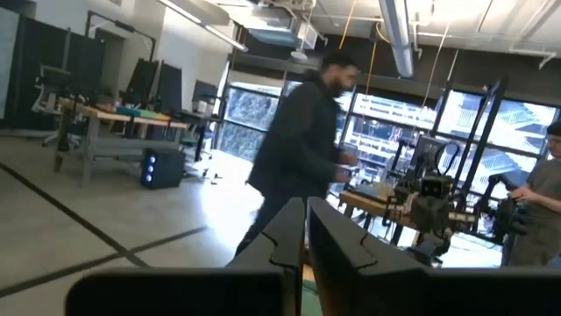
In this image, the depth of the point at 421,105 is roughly 4.5 m.
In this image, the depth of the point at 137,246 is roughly 2.3 m.
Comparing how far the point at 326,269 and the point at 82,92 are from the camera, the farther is the point at 82,92.
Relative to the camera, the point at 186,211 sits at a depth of 3.3 m.
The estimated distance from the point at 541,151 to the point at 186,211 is 4.8 m.
